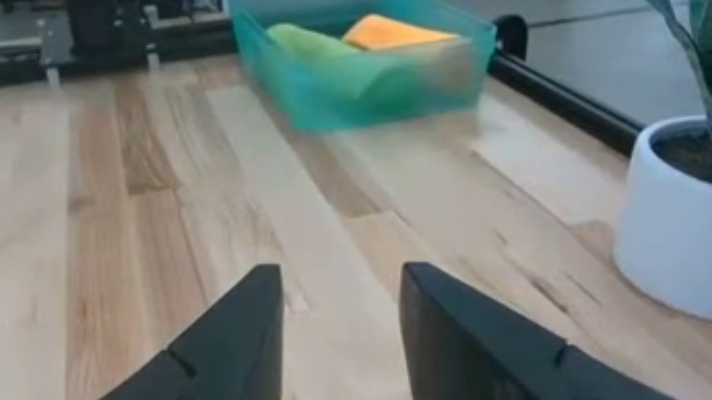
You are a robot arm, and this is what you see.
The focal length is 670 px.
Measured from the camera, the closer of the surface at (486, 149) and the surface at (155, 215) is the surface at (155, 215).
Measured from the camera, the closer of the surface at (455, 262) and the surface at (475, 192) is the surface at (455, 262).
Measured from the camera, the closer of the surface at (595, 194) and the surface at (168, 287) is the surface at (168, 287).
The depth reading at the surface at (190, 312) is 36 cm.
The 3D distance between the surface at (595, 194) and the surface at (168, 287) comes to 29 cm.
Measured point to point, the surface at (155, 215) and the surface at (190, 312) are 11 cm apart.
